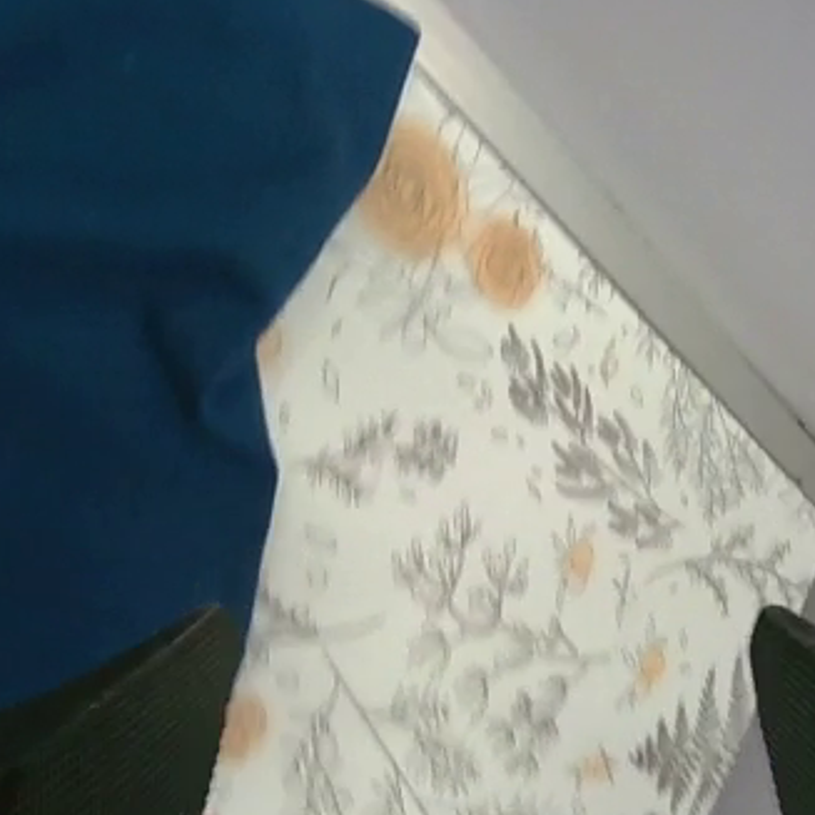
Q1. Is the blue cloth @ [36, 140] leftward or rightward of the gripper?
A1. left

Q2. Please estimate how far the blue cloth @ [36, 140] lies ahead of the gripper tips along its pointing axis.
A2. 0.126 meters

